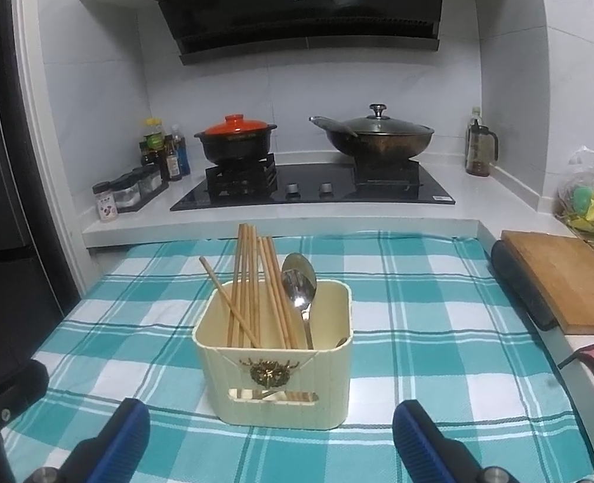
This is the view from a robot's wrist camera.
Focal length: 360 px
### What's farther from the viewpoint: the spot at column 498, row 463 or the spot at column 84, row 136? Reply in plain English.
I'd go with the spot at column 84, row 136.

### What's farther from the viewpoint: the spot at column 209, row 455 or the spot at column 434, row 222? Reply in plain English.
I'd go with the spot at column 434, row 222.

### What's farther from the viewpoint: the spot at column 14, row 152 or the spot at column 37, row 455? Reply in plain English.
I'd go with the spot at column 14, row 152.

